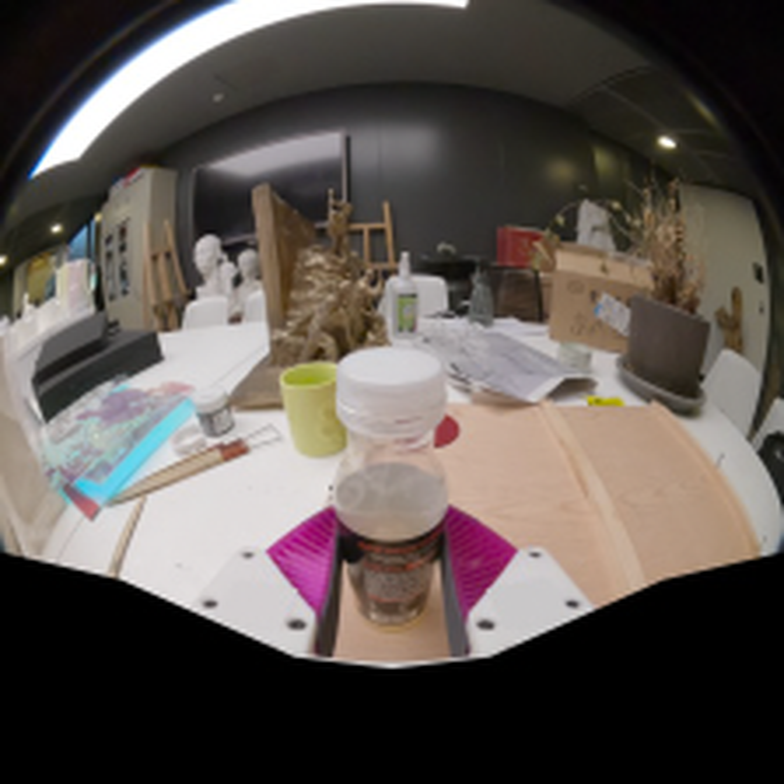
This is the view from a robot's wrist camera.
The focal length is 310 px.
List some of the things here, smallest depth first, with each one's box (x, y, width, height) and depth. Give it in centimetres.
green cup: [280, 364, 66, 94], 32.6 cm
small white jar: [192, 388, 42, 50], 39.2 cm
gold sculpture: [273, 192, 115, 176], 48.6 cm
wooden board: [252, 186, 63, 143], 51.8 cm
small white jar: [556, 343, 36, 31], 56.1 cm
cardboard box: [550, 245, 101, 109], 69.4 cm
cardboard box: [497, 228, 45, 38], 177.7 cm
white bust sculpture: [192, 234, 32, 64], 191.7 cm
white bust sculpture: [217, 259, 21, 56], 215.8 cm
white bust sculpture: [238, 248, 24, 64], 219.3 cm

